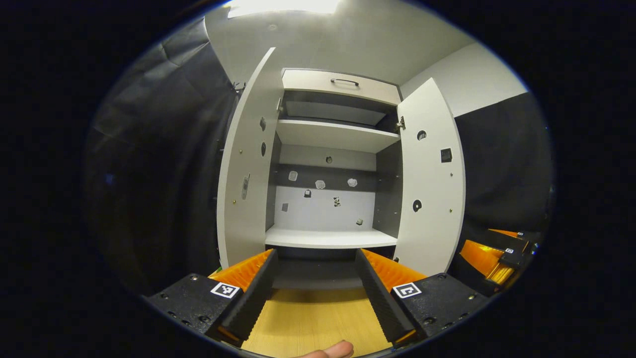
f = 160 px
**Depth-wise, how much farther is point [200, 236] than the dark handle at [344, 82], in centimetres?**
5.3 centimetres.

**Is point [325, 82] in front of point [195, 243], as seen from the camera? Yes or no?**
Yes.

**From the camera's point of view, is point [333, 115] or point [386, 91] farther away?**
Point [333, 115].

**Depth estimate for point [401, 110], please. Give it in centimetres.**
16.6 centimetres.

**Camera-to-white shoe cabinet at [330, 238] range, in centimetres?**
18.9 centimetres.

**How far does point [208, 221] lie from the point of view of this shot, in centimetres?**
25.0 centimetres.

